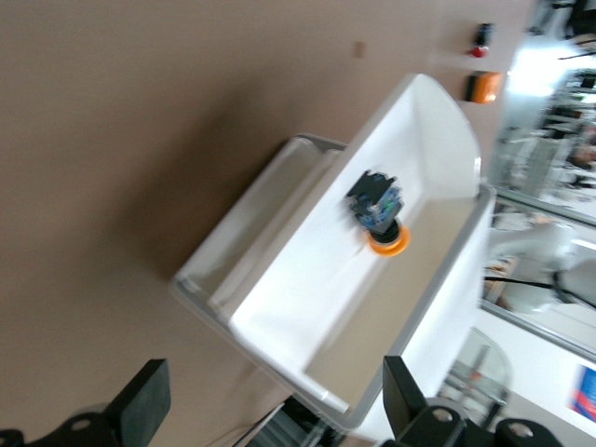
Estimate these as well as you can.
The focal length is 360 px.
**Looking at this photo, is the spot at pixel (490, 205) farther from the camera than the spot at pixel (216, 151)? (Y/N)**
N

**Which is further into the scene, the spot at pixel (220, 398) or the spot at pixel (54, 384)? Tell me briefly.**
It would be the spot at pixel (220, 398).

**Estimate depth: the spot at pixel (477, 178). Give it in centimeters. Roughly is fine. Tell me briefly.**
Maybe 37cm.

**Which sits in front relative to the camera, the spot at pixel (335, 338) or the spot at pixel (72, 106)? Tell me briefly.**
Looks like the spot at pixel (72, 106).

**Kindly provide the distance between the spot at pixel (490, 205) and the spot at pixel (216, 151). Give it in centimeters. Roughly is fine. Tell me briefly.**
Straight line: 31cm.

**How far is the spot at pixel (477, 178) from the spot at pixel (335, 338)? Give it in centimeters. Roughly is fine. Tell me briefly.**
Around 23cm, point to point.

**What is the distance between the spot at pixel (220, 398) and the spot at pixel (72, 106), measured point to point? Give it in centimeters. Roughly is fine. Tell me briefly.**
I'd say 53cm.

